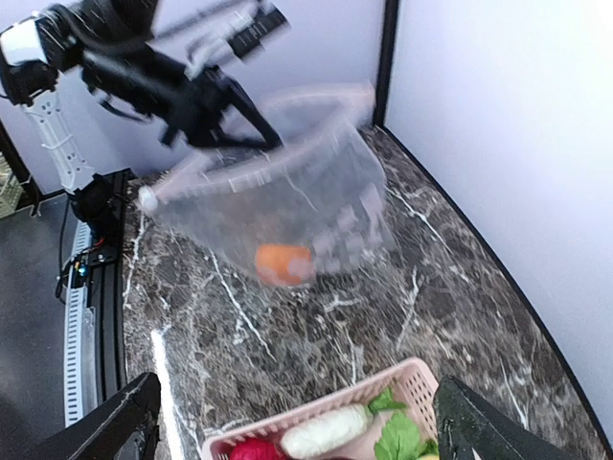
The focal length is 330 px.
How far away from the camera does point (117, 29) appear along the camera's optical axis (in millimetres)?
212

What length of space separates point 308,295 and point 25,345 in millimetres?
560

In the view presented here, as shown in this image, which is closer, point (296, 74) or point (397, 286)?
point (397, 286)

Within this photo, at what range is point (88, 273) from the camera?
0.567 meters

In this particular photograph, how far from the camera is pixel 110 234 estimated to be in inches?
24.51

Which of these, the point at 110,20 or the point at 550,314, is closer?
the point at 110,20

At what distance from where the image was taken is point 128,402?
0.073 metres

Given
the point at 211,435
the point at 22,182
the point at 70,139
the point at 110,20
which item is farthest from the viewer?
the point at 22,182

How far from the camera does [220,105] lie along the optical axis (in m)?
0.260

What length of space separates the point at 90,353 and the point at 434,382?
537mm

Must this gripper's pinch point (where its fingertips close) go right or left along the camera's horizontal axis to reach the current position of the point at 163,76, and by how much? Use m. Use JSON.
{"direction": "left", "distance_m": 0.115}

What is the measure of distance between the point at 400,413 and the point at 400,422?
14 mm

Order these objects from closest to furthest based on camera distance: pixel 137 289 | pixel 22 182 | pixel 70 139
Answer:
pixel 70 139 → pixel 137 289 → pixel 22 182

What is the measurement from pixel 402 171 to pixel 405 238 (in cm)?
21.2

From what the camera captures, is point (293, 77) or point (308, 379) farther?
point (293, 77)

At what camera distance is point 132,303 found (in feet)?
1.738

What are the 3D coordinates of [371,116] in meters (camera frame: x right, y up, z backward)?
(0.218, 0.339, -0.921)

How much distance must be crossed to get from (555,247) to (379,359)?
1.196 ft

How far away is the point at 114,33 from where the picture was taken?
0.698ft

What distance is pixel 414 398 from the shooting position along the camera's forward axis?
1.315ft

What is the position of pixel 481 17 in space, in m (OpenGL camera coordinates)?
(0.344, 0.398, -0.459)

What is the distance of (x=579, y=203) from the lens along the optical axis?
0.385m

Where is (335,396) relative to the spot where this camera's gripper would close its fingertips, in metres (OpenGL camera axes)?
(0.045, -0.145, -0.263)

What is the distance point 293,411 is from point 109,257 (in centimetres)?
47.1

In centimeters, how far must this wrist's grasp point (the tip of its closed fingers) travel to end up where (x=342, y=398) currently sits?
32.0

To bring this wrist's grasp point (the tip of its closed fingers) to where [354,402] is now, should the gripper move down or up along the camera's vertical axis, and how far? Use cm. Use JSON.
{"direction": "down", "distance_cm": 18.0}

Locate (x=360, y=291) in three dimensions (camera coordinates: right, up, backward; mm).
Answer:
(107, -104, -546)
